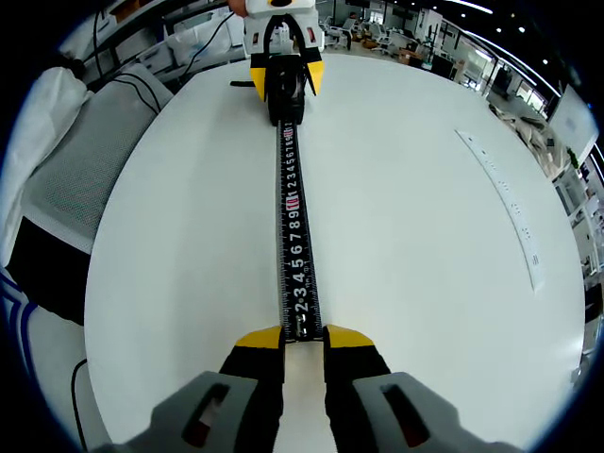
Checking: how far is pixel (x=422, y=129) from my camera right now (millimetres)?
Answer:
It's roughly 232 millimetres from the lens.
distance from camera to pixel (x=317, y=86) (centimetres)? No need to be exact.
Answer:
Its depth is about 20 centimetres.
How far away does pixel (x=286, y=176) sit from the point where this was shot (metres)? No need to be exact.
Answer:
0.17 metres from the camera.
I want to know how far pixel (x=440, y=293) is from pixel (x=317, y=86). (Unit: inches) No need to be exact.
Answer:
Looks like 10 inches.
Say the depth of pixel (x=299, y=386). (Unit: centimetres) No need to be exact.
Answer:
That's 11 centimetres.
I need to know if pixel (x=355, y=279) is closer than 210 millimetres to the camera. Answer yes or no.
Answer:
yes
